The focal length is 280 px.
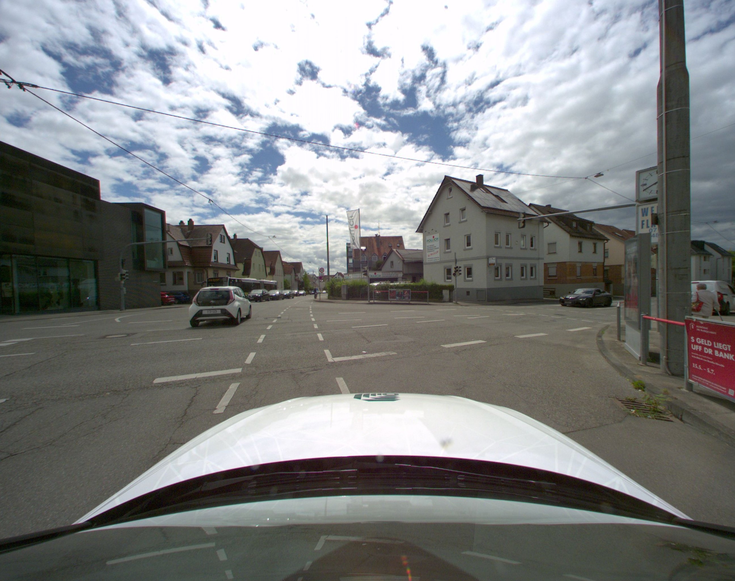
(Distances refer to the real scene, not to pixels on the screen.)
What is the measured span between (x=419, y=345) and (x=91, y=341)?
27.7ft

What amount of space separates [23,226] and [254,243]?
3921cm

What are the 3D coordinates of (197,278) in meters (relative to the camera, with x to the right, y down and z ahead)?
(-23.27, -1.36, 36.61)

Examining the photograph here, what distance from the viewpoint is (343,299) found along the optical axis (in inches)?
1128

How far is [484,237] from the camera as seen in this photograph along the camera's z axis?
25.6 metres

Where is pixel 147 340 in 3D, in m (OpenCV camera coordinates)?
(-5.86, 1.32, 7.15)

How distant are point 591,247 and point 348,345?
4024 cm

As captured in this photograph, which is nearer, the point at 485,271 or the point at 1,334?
the point at 1,334

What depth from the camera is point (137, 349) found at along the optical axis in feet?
20.4

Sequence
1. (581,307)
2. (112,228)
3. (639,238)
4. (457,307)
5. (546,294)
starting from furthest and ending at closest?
(546,294), (112,228), (581,307), (457,307), (639,238)

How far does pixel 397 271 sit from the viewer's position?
3697 cm

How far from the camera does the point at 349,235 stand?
34.6m

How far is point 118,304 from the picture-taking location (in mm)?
23319

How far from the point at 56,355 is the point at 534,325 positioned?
14.0 meters

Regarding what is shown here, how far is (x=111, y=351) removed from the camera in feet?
19.8

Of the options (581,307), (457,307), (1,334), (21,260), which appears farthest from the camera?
(21,260)

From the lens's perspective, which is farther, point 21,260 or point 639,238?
point 21,260

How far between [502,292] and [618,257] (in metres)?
28.1

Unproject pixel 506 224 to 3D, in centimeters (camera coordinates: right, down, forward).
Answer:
(1305, -615, 2676)

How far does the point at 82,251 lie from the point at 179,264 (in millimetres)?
14707

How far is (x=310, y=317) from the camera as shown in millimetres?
12259

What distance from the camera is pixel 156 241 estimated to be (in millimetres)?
22136

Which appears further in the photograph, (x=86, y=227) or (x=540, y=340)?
(x=86, y=227)
